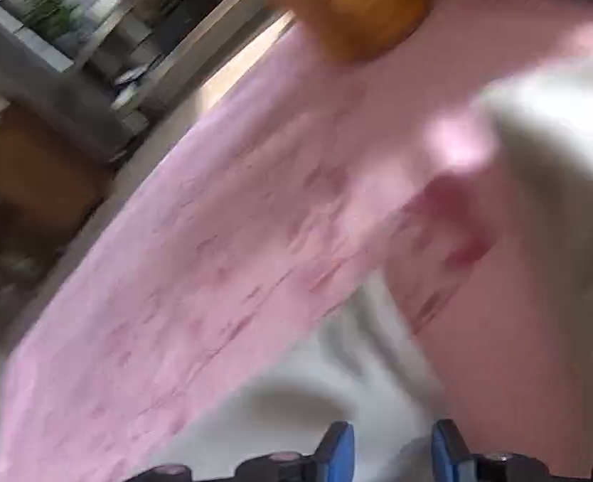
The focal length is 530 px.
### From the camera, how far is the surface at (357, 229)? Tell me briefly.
Looking through the camera, the surface at (357, 229) is about 0.246 m away.

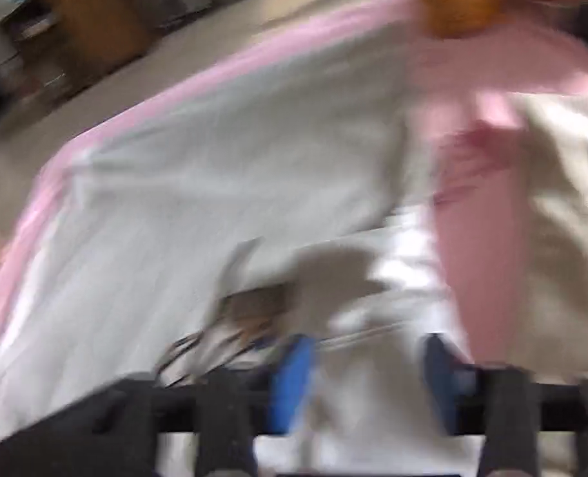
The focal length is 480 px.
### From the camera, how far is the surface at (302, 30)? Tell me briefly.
Looking through the camera, the surface at (302, 30) is about 0.554 m away.

